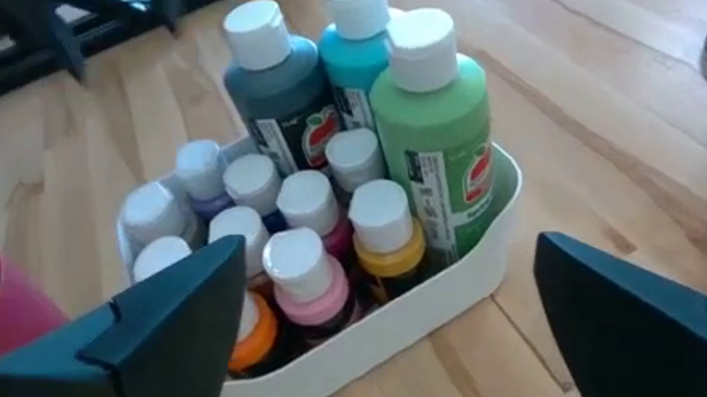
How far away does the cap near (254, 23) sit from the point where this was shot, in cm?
23.7
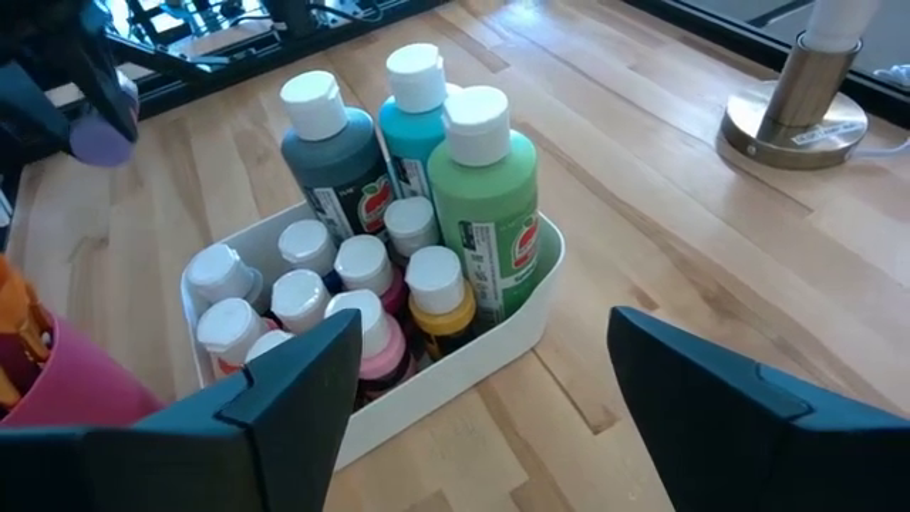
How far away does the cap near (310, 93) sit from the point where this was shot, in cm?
21.5
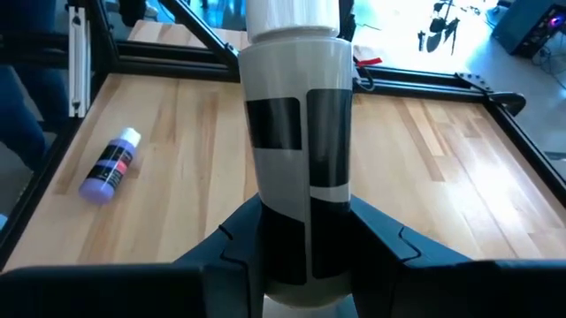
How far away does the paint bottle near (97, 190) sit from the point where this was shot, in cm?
31.3
